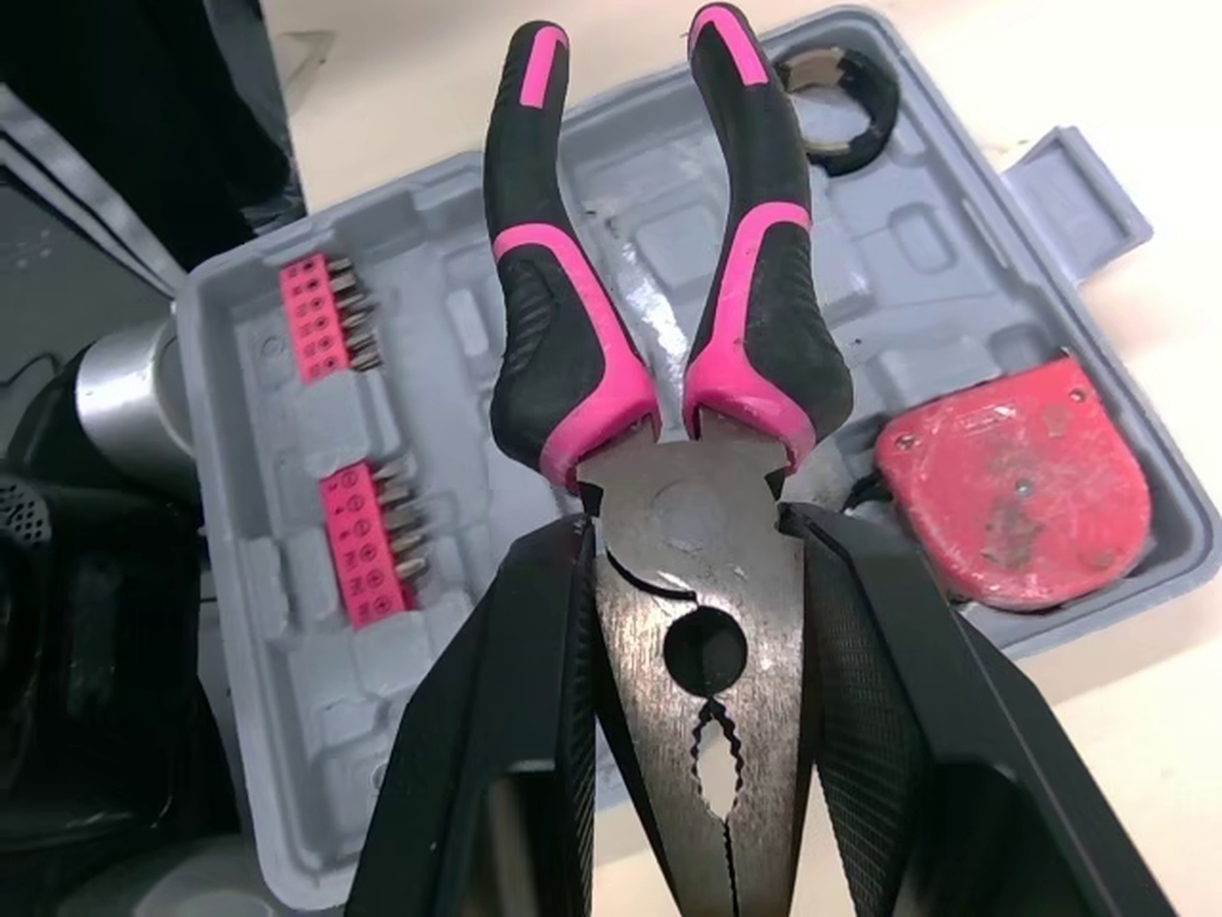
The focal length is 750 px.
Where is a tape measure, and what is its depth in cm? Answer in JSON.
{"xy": [1012, 480], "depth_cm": 18.6}
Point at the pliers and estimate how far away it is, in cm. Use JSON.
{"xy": [665, 514], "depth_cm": 8.7}
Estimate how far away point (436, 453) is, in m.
0.23
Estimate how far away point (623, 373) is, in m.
0.10
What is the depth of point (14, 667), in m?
0.22
